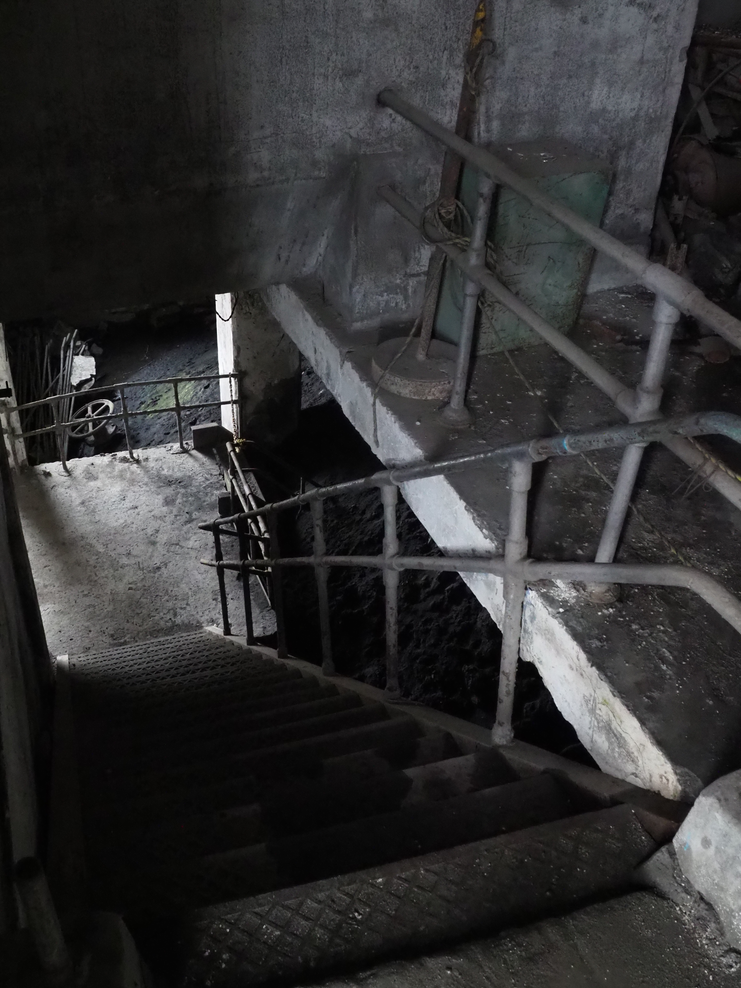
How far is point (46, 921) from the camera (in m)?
1.39
